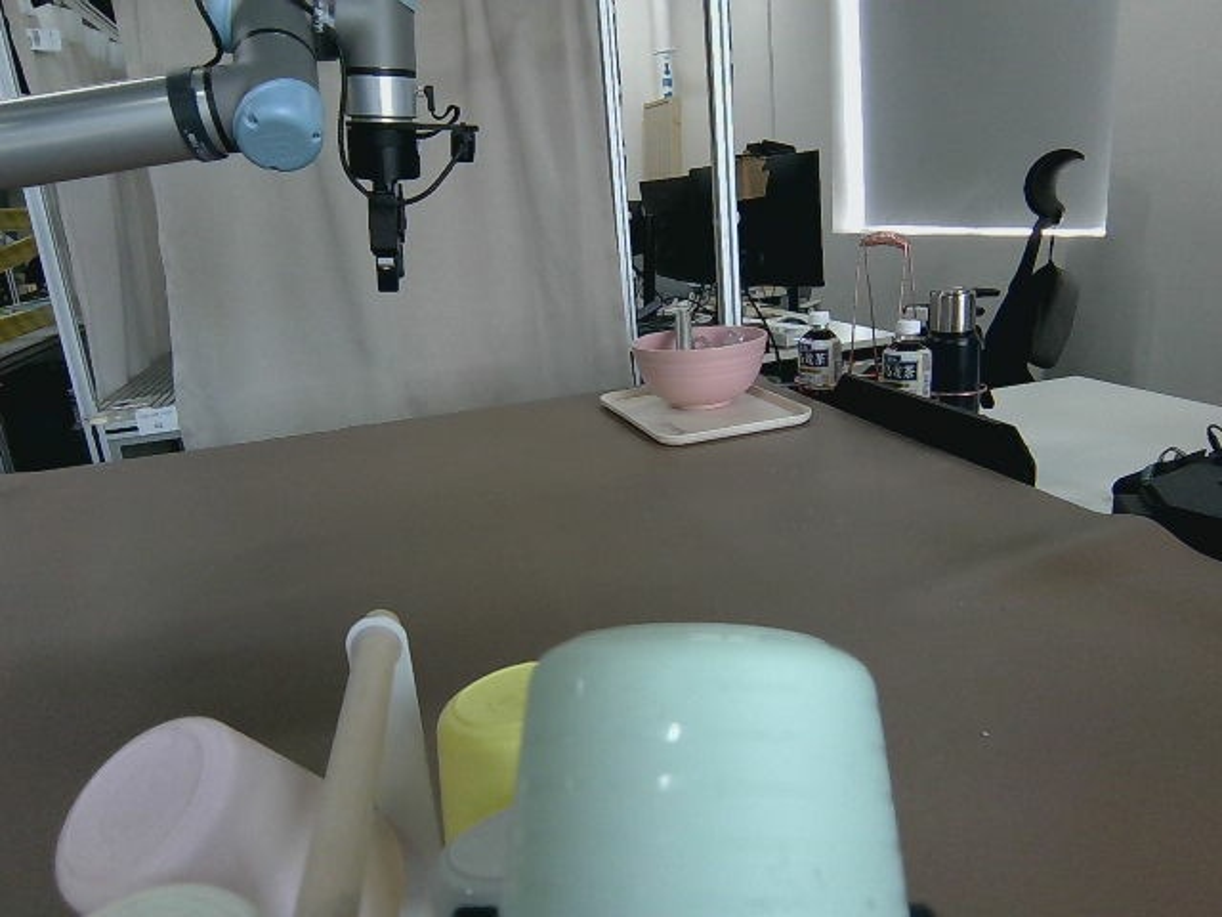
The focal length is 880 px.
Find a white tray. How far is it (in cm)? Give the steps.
Pixel: (757, 409)
Edge pixels: (619, 415), (810, 415)
Apparent size = 810 - 619 = 191 px
True size ≈ 26.1 cm
Distance = focal length * true size / apparent size = 880 * 26.1 / 191 = 120.3 cm
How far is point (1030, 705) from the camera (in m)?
0.517
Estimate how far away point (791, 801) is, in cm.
11.6
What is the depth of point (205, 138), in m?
0.792
